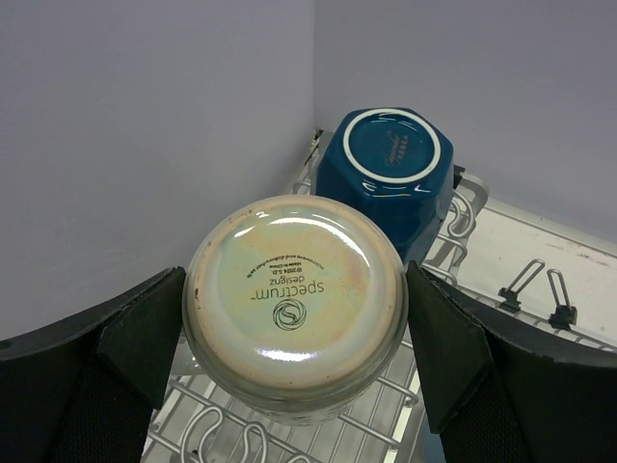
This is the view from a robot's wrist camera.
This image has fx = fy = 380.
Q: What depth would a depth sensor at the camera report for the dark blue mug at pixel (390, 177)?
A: 17.0 cm
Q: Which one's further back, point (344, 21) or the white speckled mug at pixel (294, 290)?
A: Point (344, 21)
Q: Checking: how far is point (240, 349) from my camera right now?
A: 12.8 cm
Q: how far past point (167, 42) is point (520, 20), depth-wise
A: 9.0 cm
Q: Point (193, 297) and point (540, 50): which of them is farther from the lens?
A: Point (540, 50)
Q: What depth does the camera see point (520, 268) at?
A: 52.6 cm
